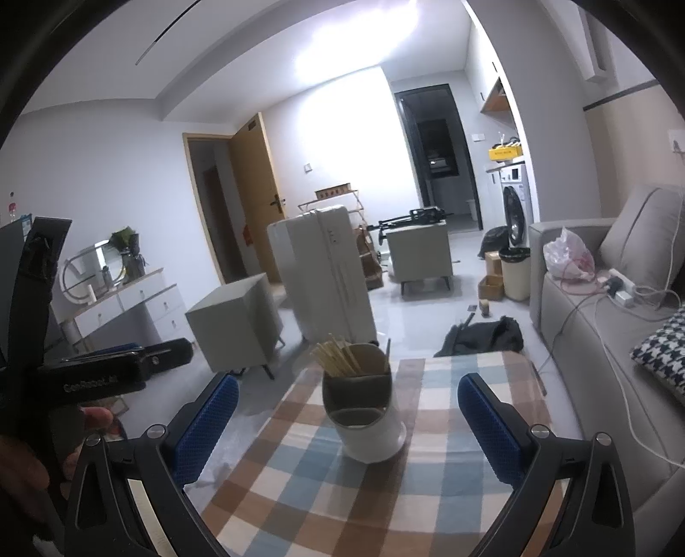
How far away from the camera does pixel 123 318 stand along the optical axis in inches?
60.37

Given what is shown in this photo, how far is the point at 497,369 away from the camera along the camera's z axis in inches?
19.85

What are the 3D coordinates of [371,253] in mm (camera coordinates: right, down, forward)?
(181, -376, 2179)

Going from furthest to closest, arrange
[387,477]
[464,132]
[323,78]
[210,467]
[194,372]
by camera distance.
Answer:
[464,132] → [323,78] → [194,372] → [210,467] → [387,477]

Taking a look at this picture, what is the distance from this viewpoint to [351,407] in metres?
0.403

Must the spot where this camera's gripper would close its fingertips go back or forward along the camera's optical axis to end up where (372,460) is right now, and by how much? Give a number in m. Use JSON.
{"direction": "forward", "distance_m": 0.240}

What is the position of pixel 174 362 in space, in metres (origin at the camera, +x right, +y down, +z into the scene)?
(-0.115, 0.042, 0.141)

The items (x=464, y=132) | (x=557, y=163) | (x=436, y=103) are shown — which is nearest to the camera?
(x=557, y=163)

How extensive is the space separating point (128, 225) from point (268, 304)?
5.126ft

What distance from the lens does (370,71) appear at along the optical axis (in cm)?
217.8

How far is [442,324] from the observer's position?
1.415m

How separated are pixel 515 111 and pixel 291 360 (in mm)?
2041

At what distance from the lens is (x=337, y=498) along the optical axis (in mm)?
327

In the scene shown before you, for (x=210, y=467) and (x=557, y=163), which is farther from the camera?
(x=557, y=163)

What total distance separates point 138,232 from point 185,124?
4.828 feet

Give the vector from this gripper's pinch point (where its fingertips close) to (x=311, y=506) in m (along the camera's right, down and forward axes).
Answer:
(-0.061, 0.291, 0.189)

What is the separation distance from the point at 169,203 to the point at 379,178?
87.71 inches

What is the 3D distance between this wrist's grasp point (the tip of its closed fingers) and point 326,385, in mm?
297

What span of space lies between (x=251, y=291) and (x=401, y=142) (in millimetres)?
2312

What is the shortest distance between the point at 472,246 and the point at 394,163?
49.64 inches

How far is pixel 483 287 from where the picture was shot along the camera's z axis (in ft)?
4.960

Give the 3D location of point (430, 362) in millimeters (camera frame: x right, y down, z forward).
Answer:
(194, 155, 603)

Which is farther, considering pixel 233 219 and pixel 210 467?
pixel 233 219

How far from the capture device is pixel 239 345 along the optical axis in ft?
3.938

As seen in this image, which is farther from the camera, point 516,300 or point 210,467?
point 516,300

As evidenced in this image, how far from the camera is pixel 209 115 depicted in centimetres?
224.0

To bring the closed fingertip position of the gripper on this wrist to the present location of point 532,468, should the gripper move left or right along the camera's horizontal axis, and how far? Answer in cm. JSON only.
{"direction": "right", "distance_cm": 5.4}
